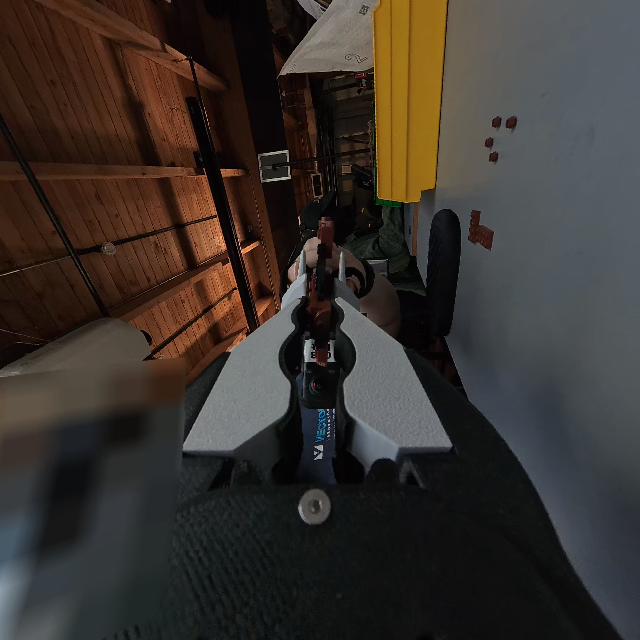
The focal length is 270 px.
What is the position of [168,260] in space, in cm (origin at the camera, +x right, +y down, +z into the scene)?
(-194.7, -76.9, 345.1)

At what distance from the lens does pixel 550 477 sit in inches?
6.60

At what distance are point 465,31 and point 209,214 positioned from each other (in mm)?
4663

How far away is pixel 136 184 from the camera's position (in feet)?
9.867

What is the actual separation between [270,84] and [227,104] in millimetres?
813

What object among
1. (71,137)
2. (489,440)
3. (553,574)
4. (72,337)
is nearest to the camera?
(553,574)

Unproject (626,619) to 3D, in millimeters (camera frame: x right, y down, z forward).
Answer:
(133, 129, 116)

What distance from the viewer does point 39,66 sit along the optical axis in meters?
2.156

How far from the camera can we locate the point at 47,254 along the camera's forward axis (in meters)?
2.199

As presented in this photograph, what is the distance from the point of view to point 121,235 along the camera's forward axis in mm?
2826

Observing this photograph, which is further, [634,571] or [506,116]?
[506,116]

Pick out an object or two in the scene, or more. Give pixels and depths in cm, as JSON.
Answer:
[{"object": "yellow bin", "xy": [405, 104], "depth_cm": 42.5}, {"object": "assembly", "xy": [325, 235], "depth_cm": 14.2}]

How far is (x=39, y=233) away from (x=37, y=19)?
171.9 centimetres

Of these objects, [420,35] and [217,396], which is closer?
[217,396]

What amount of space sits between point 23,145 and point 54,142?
255 mm

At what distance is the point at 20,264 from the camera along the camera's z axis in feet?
6.652

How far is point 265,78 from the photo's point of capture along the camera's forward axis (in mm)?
4299

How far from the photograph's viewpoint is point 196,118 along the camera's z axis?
11.131 feet
